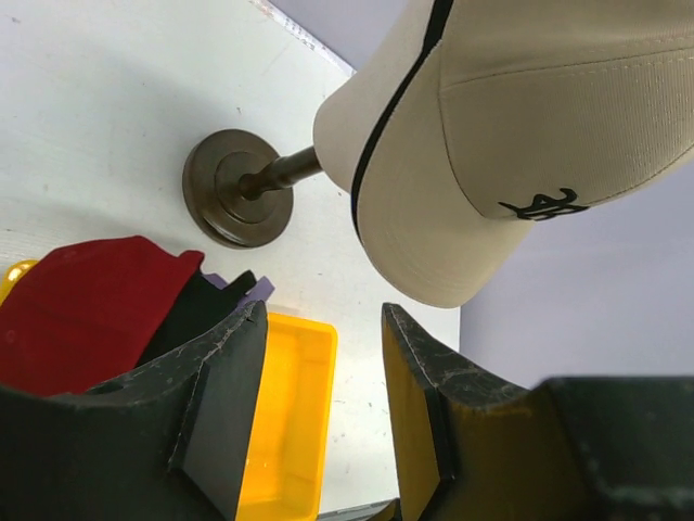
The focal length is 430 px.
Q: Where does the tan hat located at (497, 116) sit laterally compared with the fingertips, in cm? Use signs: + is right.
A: 8.8
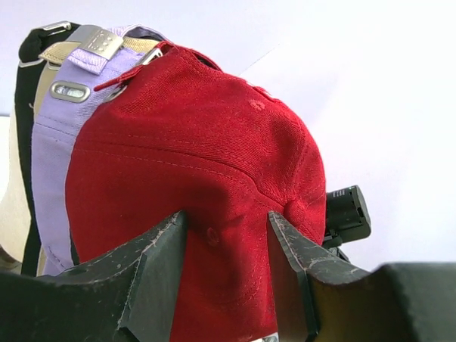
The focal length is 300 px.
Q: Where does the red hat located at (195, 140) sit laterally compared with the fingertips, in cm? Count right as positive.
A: -1.3
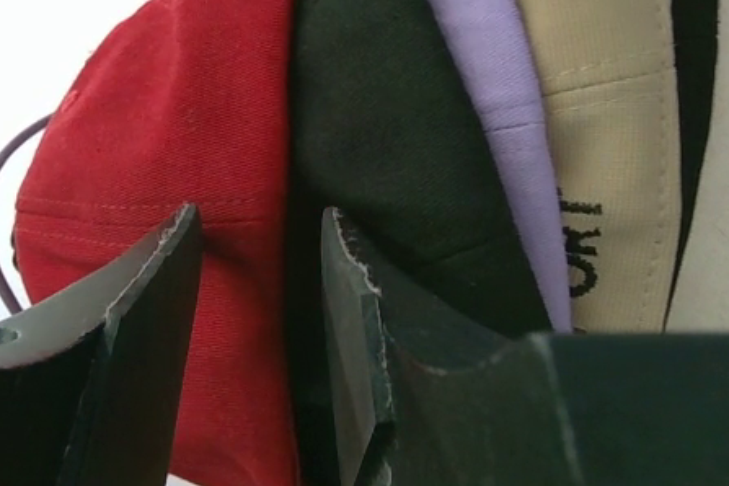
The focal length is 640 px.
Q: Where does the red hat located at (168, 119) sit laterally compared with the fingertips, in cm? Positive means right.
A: -2.5
